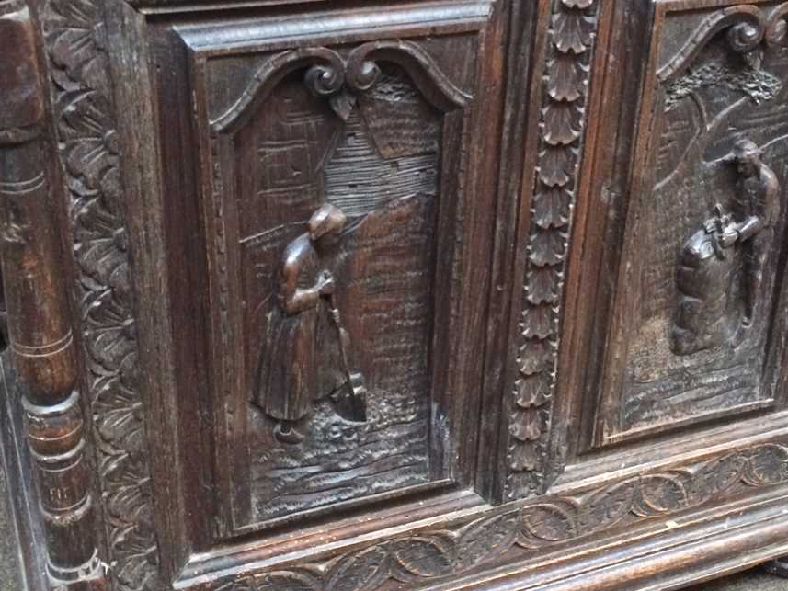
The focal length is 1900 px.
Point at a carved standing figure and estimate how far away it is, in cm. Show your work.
Position in the image: (305, 330)
Edge pixels: (291, 440), (325, 203)
Size in the image = sqrt((325 - 291)**2 + (440 - 203)**2) = 239 px
Actual size ~ 20.6 cm
Distance = focal length * actual size / size in the image = 1900 * 20.6 / 239 = 163.8 cm
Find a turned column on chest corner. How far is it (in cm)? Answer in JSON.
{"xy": [31, 271], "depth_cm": 147.7}
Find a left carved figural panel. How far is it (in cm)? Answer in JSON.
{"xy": [340, 247], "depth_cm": 162.0}
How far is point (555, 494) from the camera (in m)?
1.831
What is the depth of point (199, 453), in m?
1.660
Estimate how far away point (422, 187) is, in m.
1.619
